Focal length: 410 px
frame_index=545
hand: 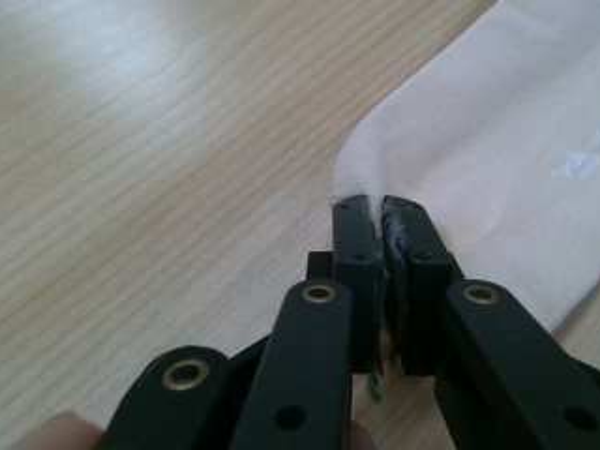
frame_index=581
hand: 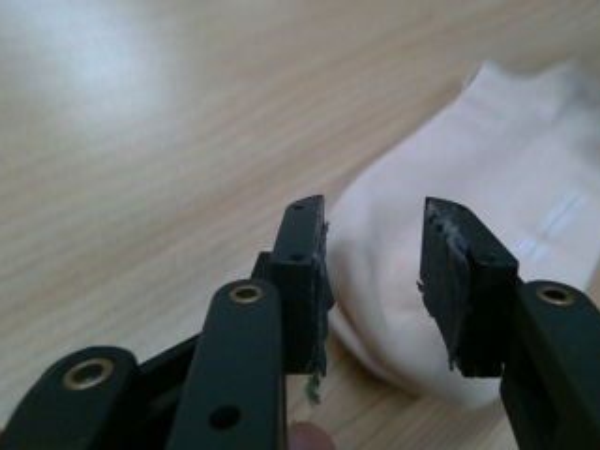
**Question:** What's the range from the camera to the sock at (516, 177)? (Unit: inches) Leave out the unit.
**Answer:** 6.6

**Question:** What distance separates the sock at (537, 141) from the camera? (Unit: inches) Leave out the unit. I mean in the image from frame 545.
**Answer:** 4.8

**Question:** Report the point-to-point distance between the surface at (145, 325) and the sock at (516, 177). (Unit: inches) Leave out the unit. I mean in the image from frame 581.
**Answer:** 6.1

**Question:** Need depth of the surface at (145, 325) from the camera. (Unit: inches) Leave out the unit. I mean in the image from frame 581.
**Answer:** 4.8

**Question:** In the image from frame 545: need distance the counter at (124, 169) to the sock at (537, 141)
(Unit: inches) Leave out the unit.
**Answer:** 5.3

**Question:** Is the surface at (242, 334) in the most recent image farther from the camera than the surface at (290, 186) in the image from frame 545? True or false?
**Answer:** false

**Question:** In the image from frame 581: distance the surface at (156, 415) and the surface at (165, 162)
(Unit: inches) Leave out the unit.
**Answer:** 4.4

